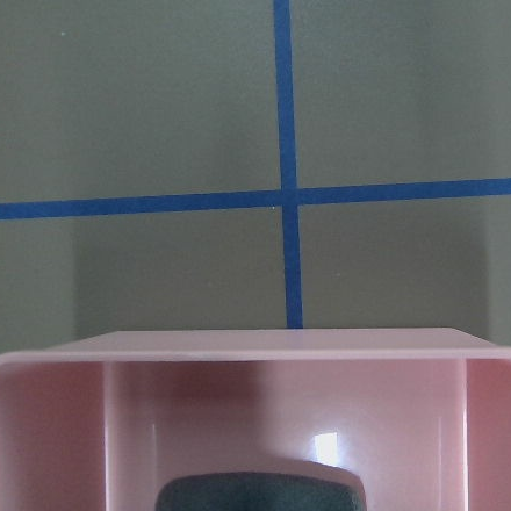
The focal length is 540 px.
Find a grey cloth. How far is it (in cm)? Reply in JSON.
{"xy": [230, 490], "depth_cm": 32.4}
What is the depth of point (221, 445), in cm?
33.4
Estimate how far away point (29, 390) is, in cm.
26.0
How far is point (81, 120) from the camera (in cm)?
33.7
